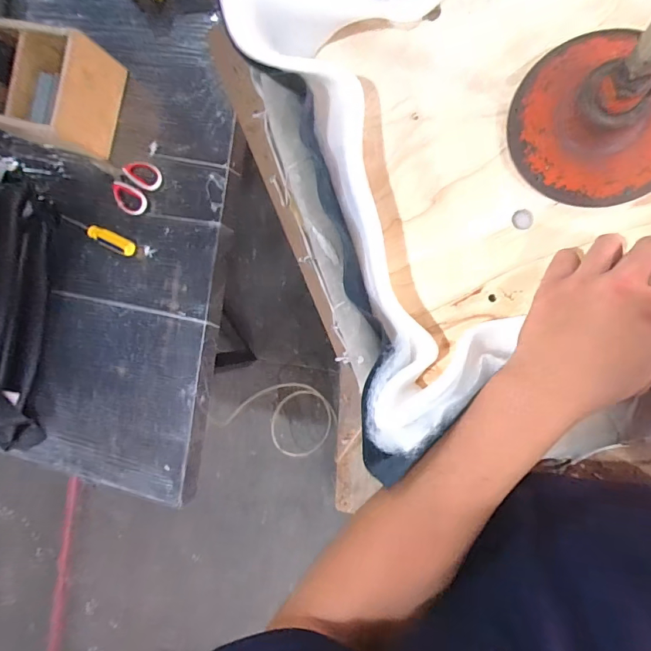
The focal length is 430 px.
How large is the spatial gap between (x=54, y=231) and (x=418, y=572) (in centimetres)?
102.6

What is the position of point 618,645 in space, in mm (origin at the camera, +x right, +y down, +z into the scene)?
(154, 169, 229)

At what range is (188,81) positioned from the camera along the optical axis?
924 mm

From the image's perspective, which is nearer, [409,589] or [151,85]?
[409,589]

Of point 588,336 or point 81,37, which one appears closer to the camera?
point 588,336

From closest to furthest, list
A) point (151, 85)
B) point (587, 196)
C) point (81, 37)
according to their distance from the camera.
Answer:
point (587, 196)
point (81, 37)
point (151, 85)

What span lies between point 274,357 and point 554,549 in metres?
1.464

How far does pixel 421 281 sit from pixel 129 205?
74.5 cm

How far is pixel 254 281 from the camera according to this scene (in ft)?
5.879

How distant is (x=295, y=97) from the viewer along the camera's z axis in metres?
0.449

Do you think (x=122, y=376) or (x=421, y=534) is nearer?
(x=421, y=534)

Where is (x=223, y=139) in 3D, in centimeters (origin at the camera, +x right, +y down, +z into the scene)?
(-20.9, -38.2, 89.4)

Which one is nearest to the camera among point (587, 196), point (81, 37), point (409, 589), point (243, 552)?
point (409, 589)

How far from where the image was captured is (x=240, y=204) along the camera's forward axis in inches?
67.48

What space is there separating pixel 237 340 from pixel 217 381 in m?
0.183

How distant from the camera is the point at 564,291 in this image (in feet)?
1.092

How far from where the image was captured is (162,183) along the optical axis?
0.929 meters

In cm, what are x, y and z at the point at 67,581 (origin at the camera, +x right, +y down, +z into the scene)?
(-123.2, 122.1, 207.1)

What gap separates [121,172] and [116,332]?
35.0 centimetres

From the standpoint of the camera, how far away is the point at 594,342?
31.4cm

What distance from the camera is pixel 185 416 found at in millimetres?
916

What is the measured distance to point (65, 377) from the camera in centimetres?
101.3
